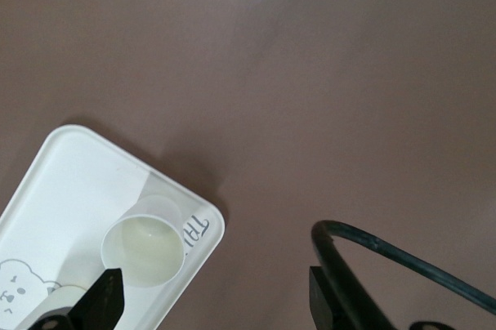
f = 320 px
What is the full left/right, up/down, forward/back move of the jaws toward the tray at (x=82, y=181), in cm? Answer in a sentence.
Head 15.9 cm left, 0.9 cm up and 19.3 cm forward.

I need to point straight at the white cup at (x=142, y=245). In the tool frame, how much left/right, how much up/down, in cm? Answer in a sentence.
The sideways and vertical offset from the gripper's axis to the white cup at (x=142, y=245) is 9.8 cm left and 6.9 cm down.

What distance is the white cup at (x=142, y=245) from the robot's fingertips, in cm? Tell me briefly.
About 23.5 cm.

